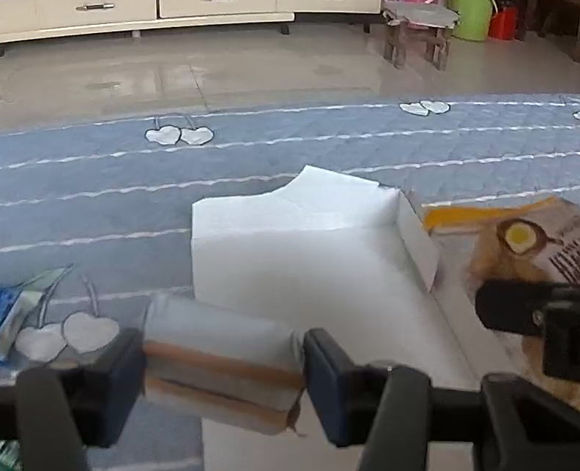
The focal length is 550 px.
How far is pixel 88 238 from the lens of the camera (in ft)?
1.232

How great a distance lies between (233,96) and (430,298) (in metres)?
1.568

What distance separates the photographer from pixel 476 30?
8.361 ft

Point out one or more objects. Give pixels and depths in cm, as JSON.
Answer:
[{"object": "soft wrapped wafer pack", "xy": [222, 352], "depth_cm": 13.3}]

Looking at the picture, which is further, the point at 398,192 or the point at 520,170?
the point at 520,170

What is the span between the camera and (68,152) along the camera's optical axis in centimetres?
47.4

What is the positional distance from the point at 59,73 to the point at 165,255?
1887 millimetres

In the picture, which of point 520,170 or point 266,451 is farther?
point 520,170

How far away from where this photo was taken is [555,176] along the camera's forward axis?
0.494 m

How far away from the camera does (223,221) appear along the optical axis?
38.0cm

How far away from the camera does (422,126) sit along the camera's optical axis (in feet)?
1.821

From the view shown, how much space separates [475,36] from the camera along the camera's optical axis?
101.37 inches

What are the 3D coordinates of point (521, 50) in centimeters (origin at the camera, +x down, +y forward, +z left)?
(-94.8, 259.0, -123.7)

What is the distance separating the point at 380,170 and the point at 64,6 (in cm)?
210.7

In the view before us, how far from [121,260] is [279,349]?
9.78 inches

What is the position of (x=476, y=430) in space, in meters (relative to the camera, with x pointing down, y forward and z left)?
(0.035, 0.092, -0.035)

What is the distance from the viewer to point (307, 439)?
0.838ft

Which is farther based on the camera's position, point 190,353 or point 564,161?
point 564,161
